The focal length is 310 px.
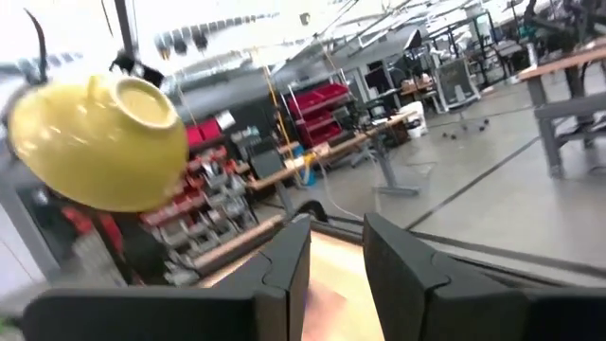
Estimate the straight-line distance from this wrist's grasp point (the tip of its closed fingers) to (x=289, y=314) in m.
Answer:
0.052

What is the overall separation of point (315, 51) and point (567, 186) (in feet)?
13.804

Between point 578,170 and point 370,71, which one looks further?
point 370,71

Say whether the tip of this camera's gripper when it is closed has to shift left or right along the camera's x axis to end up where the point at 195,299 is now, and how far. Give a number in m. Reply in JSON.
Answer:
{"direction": "left", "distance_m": 0.023}

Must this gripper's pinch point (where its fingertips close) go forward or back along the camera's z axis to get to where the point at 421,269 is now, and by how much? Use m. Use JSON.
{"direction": "back", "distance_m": 0.045}

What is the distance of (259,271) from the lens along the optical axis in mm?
63

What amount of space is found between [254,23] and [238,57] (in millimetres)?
569

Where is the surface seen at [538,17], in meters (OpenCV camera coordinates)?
(1.704, -1.135, 2.191)

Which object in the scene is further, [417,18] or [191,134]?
[417,18]

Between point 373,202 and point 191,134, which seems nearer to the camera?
point 191,134

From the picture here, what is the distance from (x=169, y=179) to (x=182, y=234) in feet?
7.362

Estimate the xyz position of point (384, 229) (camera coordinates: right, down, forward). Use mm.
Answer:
(23, 16, 87)

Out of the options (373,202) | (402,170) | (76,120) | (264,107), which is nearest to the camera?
(76,120)

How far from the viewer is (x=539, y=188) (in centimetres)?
221.1

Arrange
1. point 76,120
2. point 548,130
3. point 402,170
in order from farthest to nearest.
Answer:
point 402,170, point 548,130, point 76,120

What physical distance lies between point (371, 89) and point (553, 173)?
10.803 feet

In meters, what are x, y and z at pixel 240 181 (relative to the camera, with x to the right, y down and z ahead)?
(-0.506, 0.064, 2.430)

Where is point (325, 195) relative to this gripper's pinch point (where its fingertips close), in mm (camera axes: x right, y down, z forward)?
(273, 285, 4051)

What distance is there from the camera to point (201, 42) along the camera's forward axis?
4.439 metres

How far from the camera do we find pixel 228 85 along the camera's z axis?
4998mm

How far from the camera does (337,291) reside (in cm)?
45.7

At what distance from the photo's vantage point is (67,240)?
441.2 centimetres

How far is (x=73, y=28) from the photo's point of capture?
353.5cm

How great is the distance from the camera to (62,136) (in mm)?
179

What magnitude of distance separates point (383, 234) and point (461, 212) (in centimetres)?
258.2

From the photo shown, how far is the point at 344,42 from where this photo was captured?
529.7 cm

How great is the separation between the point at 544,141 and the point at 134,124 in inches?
111.02
